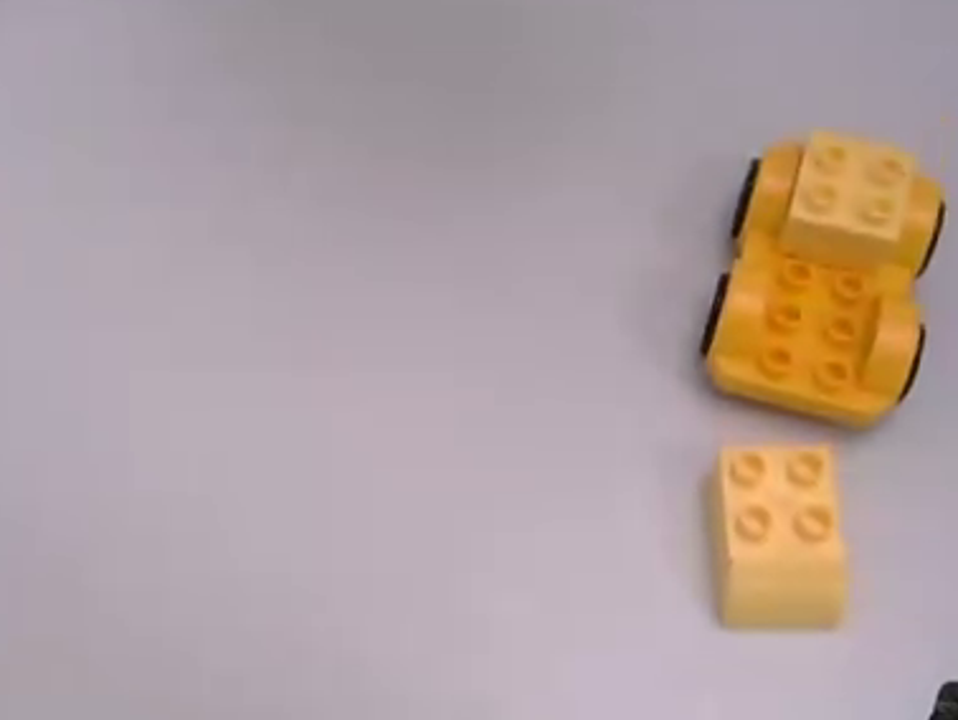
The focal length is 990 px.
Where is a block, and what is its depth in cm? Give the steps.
Location: (771, 495)
Edges: (778, 447), (778, 627)
Span in the image = 627 - 447 = 180 px
Real span ≈ 5.0 cm
Depth = focal length × real span / span in the image = 990 × 5.0 / 180 = 27.5 cm
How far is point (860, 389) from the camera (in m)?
0.286
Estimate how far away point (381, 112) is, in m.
0.379
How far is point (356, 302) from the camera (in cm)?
34.0
